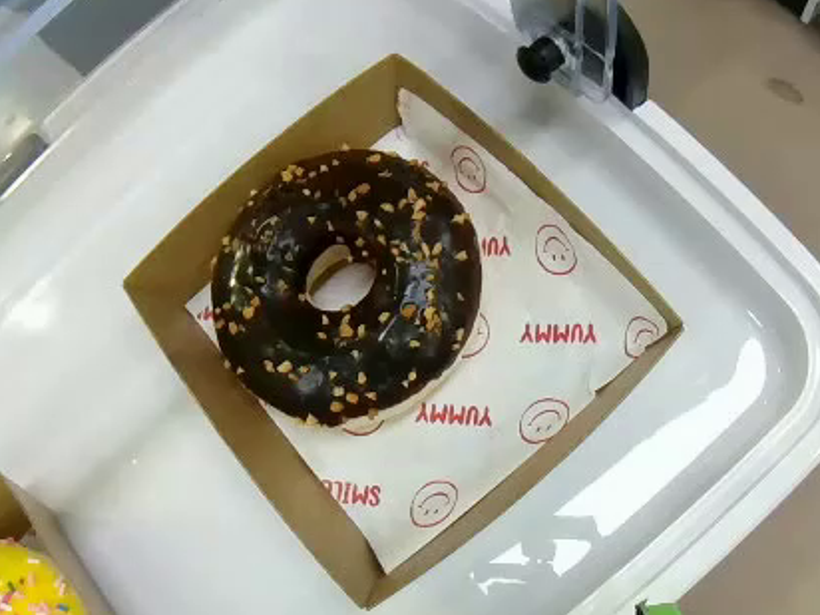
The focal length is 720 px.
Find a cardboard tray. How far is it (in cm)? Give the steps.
Position in the image: (359, 114)
Opposite edges: (237, 457), (550, 183)
Span in pixels = sqrt((550 - 237)^2 + (457 - 183)^2) = 416 px
Real span ≈ 13.2 cm
Depth = focal length * real span / span in pixels = 720 * 13.2 / 416 = 22.8 cm
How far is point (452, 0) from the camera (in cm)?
24.9
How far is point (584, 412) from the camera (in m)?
0.22
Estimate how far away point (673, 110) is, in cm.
25.1
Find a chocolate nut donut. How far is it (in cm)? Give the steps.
Position in the image: (351, 363)
Opposite edges: (236, 373), (454, 199)
Span in pixels = sqrt((454 - 236)^2 + (373 - 199)^2) = 279 px
Real span ≈ 8.9 cm
Depth = focal length * real span / span in pixels = 720 * 8.9 / 279 = 23.0 cm
